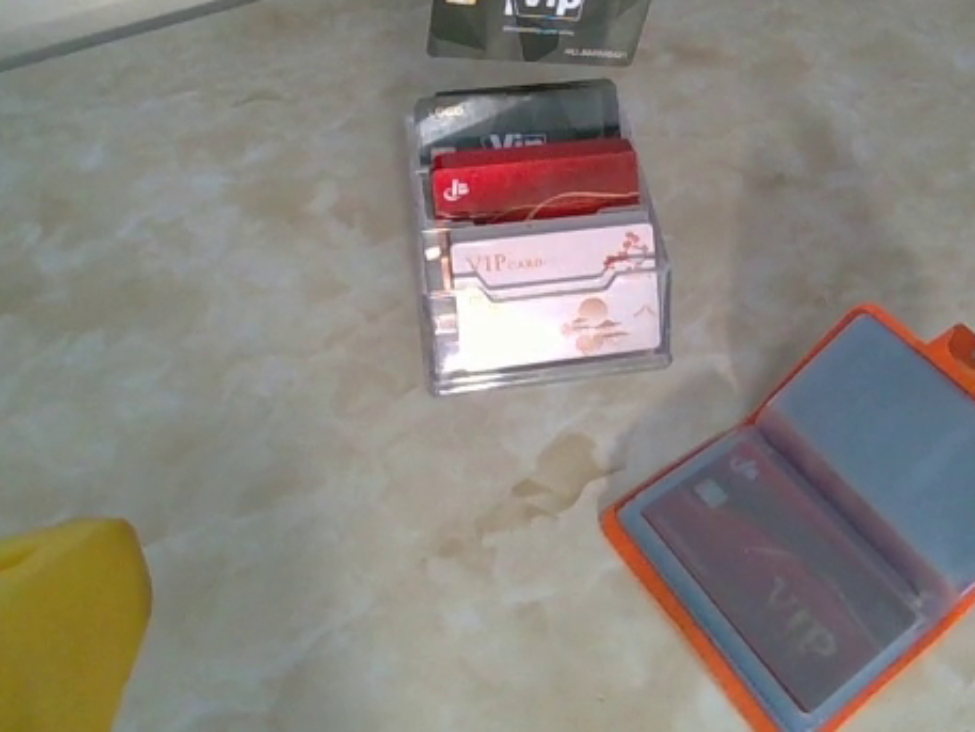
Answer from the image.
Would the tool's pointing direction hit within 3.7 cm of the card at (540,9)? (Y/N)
Y
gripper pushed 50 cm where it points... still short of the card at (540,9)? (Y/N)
N
